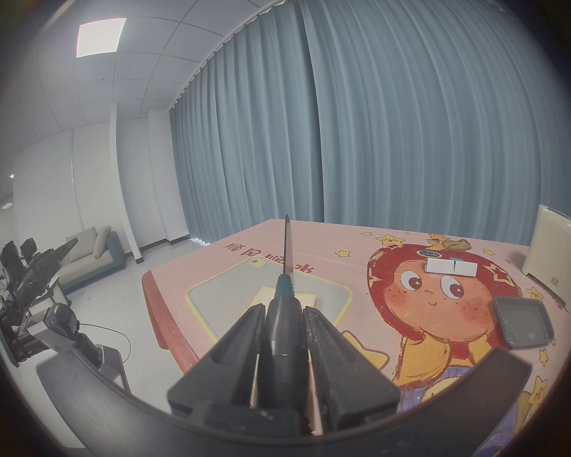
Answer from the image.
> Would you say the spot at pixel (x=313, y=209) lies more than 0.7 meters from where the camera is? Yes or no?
Yes
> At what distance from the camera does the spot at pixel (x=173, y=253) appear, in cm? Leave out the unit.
243
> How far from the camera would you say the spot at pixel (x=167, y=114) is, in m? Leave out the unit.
2.28
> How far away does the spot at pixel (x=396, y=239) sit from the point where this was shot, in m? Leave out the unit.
0.38
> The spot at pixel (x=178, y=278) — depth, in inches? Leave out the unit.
12
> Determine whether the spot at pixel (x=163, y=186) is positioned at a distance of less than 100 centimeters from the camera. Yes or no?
No
